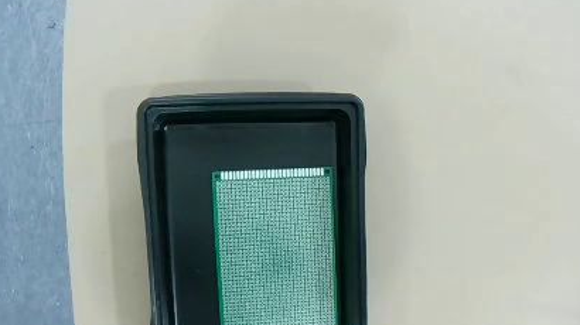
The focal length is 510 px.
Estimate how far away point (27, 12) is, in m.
1.080
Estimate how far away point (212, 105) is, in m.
0.298
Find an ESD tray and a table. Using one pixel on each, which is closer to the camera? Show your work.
ESD tray: at (150, 247), depth ≈ 29.9 cm
Table: at (507, 177), depth ≈ 35.9 cm
Depths: 29.9 < 35.9
Closer to the camera: ESD tray
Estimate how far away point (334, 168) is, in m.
0.337
